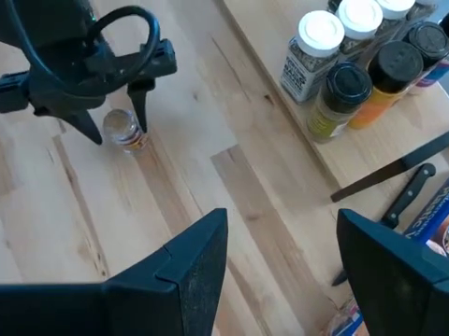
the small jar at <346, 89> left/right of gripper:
right
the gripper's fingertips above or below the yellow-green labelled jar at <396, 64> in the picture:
below
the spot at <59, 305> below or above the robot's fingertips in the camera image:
below
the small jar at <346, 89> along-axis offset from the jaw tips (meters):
0.19
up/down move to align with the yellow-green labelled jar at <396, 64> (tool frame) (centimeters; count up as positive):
5
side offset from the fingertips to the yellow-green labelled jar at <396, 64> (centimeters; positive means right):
12
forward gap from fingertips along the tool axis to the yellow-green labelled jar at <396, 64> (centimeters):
20
